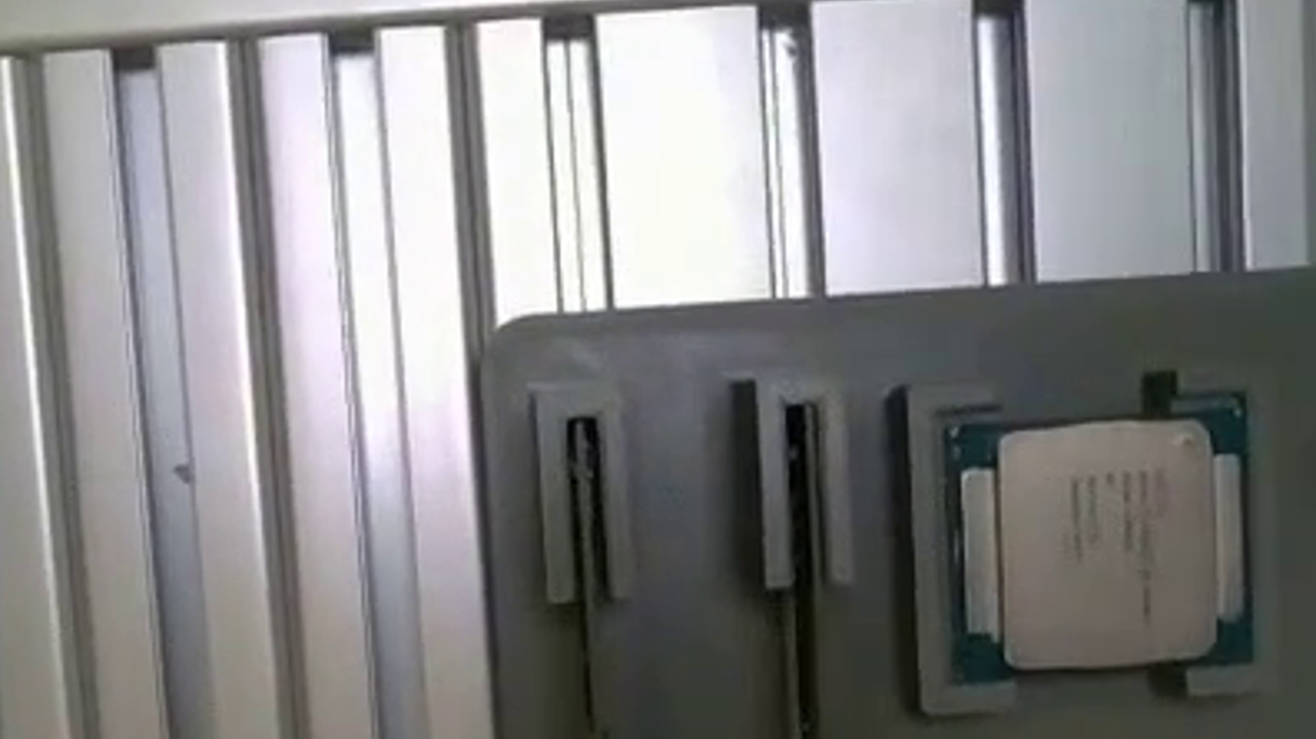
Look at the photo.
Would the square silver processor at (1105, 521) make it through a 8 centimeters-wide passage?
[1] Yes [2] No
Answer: 1
